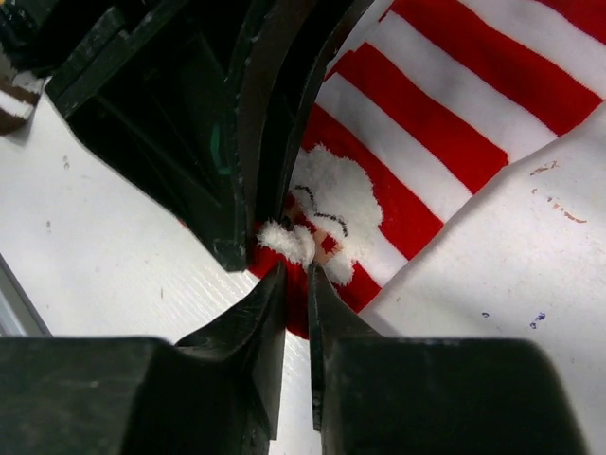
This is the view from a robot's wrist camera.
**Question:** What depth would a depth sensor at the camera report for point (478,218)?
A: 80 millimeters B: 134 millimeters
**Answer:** B

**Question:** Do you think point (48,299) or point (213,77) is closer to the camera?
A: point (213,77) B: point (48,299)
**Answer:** A

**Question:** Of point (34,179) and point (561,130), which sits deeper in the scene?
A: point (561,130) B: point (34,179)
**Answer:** B

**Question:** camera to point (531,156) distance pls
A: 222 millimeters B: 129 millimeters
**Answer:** B

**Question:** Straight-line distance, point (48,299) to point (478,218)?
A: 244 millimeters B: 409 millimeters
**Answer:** A

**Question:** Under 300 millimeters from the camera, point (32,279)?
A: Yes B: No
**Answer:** A

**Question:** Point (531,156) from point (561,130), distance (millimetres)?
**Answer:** 12 millimeters

